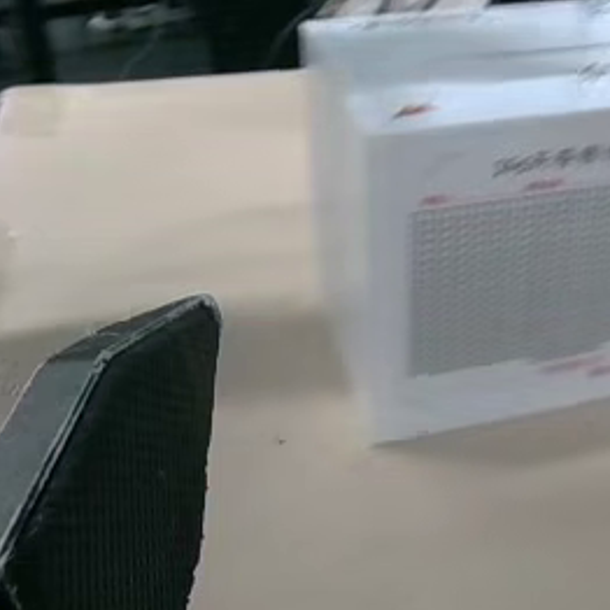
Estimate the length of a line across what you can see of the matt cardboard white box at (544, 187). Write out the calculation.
True size ≈ 18.1 cm
Endpoints: (529, 6), (562, 405)
Size in the image = sqrt((562 - 529)^2 + (405 - 6)^2) = 400 px
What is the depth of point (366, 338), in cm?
36.0
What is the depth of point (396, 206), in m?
0.331
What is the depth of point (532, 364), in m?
0.383
